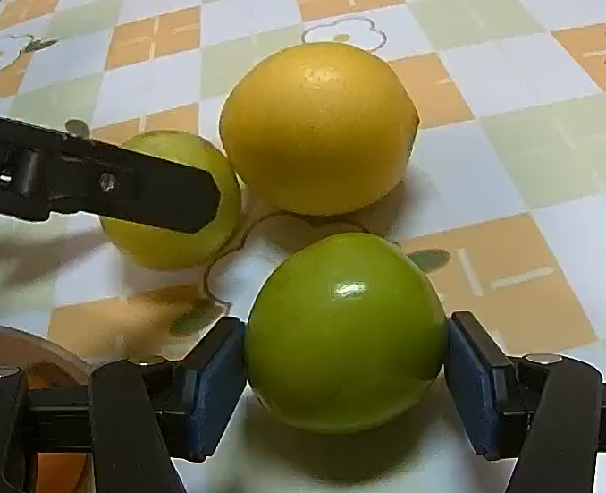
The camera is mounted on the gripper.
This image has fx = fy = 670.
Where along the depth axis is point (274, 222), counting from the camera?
~230 millimetres
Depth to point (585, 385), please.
~89 millimetres
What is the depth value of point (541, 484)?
~65 millimetres
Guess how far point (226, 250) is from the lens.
~226 millimetres
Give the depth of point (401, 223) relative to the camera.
~218 millimetres
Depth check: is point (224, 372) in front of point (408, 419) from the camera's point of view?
Yes
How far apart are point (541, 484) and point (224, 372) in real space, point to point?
~70 millimetres
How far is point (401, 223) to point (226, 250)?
~59 millimetres
